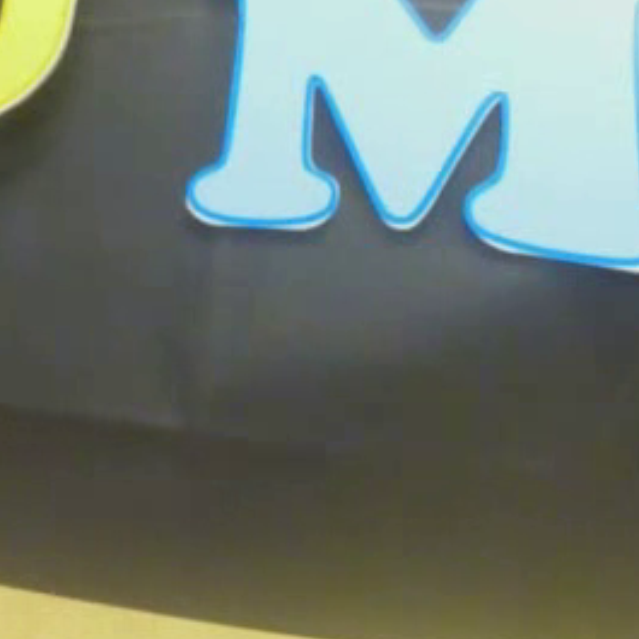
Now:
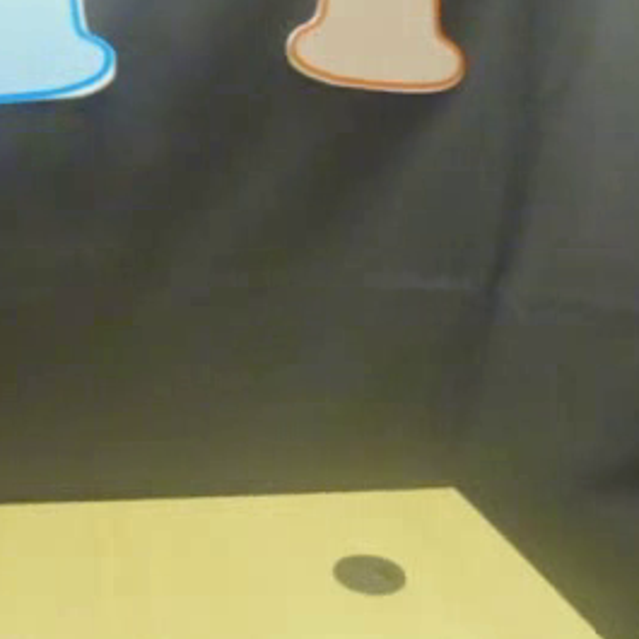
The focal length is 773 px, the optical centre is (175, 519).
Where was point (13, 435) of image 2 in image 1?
[487, 593]
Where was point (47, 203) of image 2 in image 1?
[582, 370]
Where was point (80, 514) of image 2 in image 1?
out of view
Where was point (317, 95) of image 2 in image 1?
out of view
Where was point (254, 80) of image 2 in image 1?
out of view
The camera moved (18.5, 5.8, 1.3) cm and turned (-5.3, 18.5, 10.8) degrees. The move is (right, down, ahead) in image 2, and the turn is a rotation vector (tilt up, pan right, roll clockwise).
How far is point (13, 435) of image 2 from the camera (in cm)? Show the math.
Same point in image 1: (487, 593)
Lens distortion: too large to triangulate
Estimated depth ≈ 61.0 cm
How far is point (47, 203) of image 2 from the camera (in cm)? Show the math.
Same point in image 1: (582, 370)
Lens distortion: too large to triangulate
Estimated depth ≈ 51.8 cm
